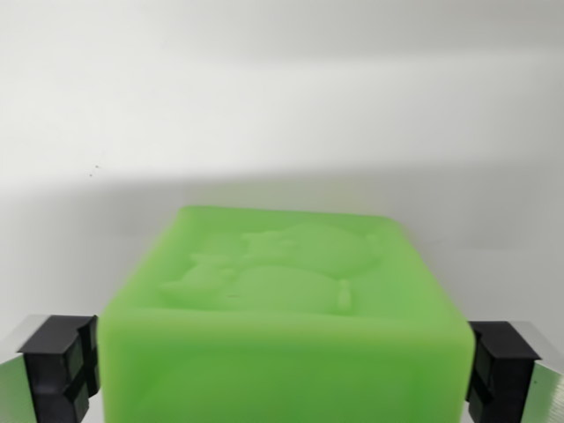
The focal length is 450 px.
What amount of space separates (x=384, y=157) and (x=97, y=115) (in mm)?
67

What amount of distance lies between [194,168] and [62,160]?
3.1 centimetres

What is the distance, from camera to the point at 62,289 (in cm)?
11.6

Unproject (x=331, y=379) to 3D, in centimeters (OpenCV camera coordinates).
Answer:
(0.7, 2.5, 6.8)

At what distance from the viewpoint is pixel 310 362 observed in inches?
2.65

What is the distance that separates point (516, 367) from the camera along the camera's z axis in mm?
89

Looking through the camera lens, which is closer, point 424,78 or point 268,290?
point 268,290

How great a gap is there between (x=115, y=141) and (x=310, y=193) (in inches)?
1.86

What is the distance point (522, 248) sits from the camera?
11.2 centimetres

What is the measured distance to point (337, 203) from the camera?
0.357 ft

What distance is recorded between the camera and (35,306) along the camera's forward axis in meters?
0.117

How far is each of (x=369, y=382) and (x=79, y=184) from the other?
0.081 meters

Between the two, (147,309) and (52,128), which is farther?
(52,128)

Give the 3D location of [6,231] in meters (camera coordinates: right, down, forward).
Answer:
(-0.070, 0.005, 0.111)

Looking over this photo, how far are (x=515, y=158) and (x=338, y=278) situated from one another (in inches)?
2.19

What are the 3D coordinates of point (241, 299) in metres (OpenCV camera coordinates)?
(-0.008, 0.014, 0.074)

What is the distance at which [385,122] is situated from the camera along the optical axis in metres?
0.103

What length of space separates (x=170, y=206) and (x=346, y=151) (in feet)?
0.147

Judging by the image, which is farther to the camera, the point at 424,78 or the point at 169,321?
the point at 424,78

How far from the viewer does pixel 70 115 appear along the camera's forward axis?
0.103 meters

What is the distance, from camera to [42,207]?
4.31 inches
